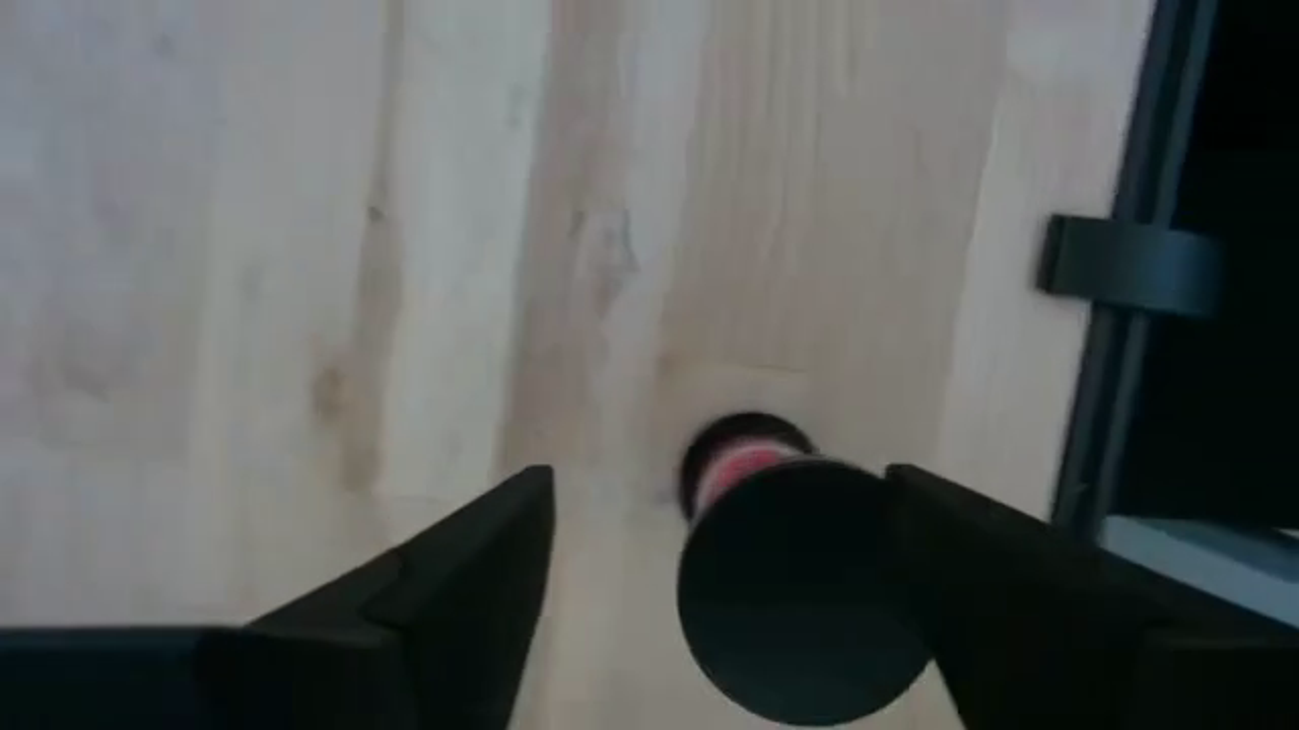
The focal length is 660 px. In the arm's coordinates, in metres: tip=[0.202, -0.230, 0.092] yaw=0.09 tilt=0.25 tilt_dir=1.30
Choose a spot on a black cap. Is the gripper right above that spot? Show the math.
Black cap: pixel (798, 593)
Going straight down, the gripper lands at: (715, 486)
Gap right in the picture ~ 0.014 m
Gap up in the picture ~ -0.017 m
Picture right, in the arm's axes = (cos(yaw), sin(yaw)) = (cos(0.09), sin(0.09)) = (0.996, 0.090)
Picture up, in the arm's axes = (-sin(yaw), cos(yaw)) = (-0.090, 0.996)
Move = gap right * picture right + gap up * picture up = 0.014 * (0.996, 0.090) + (-0.017) * (-0.090, 0.996) = (0.015, -0.016) m
New position = tip + move = (0.202, -0.230) + (0.015, -0.016) = (0.217, -0.246) m
Distance to move = sqrt(0.015**2 + (-0.016)**2) = 0.022 m
Lined up (within 0.02 m)? 0.022 >= 0.02, so no
